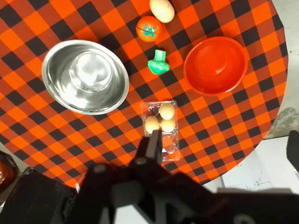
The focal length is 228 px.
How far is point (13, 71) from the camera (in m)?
0.59
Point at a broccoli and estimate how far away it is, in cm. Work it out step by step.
Pixel: (158, 61)
Opposite edges: (154, 50), (160, 74)
Size in pixels = √((160 - 154)² + (74 - 50)²) = 25 px
Actual size ≈ 5.9 cm
Depth = focal length × actual size / size in pixels = 228 × 5.9 / 25 = 53.8 cm
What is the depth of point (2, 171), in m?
1.50
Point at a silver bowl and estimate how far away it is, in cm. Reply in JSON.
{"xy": [85, 77], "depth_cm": 59.6}
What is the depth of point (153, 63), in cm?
56.2
